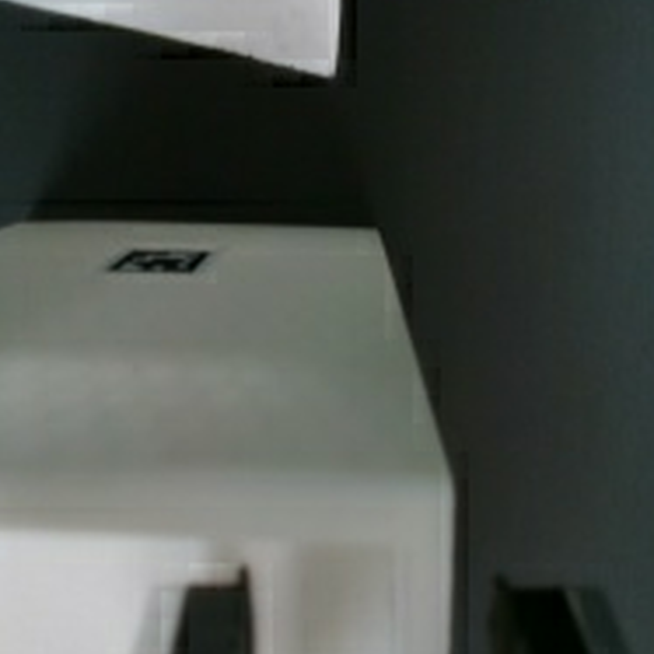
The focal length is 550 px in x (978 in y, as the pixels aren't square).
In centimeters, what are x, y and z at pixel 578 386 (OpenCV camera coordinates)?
(8.3, 1.1, 18.1)

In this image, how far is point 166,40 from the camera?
0.562 ft

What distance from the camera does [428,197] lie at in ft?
0.576

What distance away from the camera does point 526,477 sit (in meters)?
0.186

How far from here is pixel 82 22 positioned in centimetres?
17.1

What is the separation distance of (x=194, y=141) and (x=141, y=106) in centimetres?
1.7

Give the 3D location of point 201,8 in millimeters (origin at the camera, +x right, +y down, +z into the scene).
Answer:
(-38, -55, 170)

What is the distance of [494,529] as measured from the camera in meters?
0.188

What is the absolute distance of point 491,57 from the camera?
0.171 meters

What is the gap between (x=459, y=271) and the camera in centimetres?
17.8

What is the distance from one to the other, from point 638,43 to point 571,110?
0.073 feet

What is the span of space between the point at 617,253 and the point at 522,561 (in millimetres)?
65

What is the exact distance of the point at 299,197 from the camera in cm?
17.6

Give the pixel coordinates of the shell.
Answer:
(183, 403)

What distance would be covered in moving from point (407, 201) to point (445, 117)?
0.74 inches
